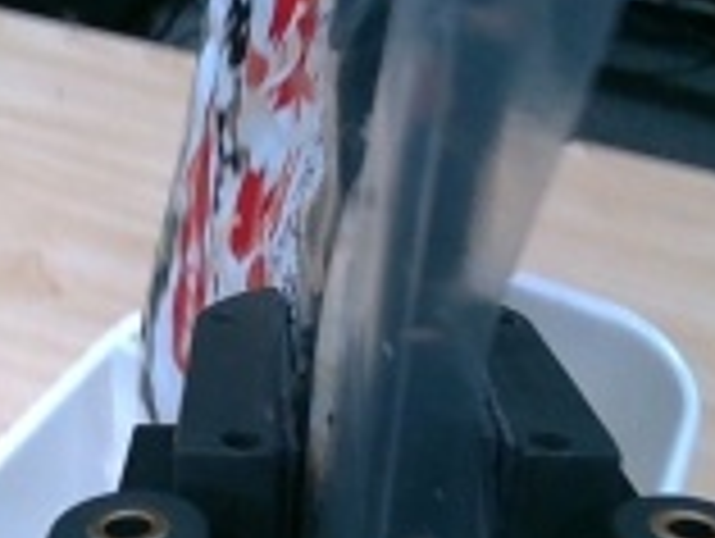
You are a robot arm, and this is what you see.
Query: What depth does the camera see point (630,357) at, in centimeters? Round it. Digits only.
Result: 22
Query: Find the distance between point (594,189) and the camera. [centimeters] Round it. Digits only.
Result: 42
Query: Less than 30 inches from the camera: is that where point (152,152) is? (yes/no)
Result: yes
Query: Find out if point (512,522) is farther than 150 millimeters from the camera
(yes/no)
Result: no
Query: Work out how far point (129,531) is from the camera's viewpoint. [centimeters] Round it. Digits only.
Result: 7
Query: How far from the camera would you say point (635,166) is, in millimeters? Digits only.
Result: 433
